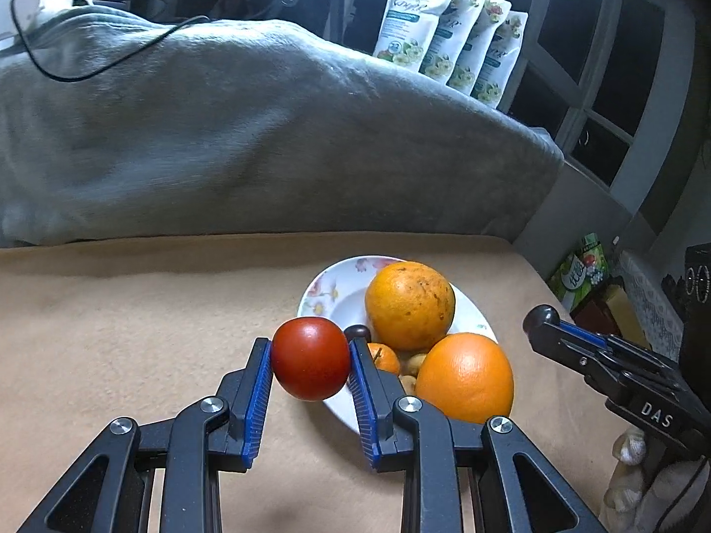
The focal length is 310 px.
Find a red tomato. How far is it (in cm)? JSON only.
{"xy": [310, 354], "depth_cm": 10.2}
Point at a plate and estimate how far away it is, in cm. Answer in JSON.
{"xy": [335, 295], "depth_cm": 24.1}
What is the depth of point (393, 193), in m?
0.29
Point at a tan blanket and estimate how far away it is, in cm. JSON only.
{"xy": [133, 324], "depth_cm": 19.6}
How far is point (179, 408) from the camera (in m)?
0.17
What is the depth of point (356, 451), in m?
0.17
